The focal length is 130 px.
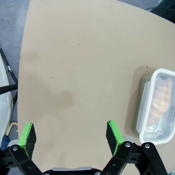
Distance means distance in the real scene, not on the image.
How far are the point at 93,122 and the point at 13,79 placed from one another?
1.02 metres

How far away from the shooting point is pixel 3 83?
3.104 ft

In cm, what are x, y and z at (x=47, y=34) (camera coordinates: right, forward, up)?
(-9.1, 27.7, 12.2)

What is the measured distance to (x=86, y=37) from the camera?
0.29 m

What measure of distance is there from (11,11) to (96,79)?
4.250 ft

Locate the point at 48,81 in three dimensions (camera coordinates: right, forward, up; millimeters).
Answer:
(-87, 288, 13)

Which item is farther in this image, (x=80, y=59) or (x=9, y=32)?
(x=9, y=32)

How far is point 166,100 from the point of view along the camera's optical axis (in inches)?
12.92

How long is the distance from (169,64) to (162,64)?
0.03 m

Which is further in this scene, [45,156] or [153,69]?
[153,69]

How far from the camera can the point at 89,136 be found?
320mm

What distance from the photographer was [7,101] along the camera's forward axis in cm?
96.3

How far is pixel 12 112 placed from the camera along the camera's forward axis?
106.2cm

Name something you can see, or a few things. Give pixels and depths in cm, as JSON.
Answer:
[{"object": "lidded tin", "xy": [160, 105], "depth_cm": 32.3}]

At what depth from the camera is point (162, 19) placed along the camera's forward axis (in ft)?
1.09

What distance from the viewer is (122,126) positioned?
1.099 feet

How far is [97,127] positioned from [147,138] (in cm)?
15.3

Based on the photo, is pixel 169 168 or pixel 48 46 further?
pixel 169 168
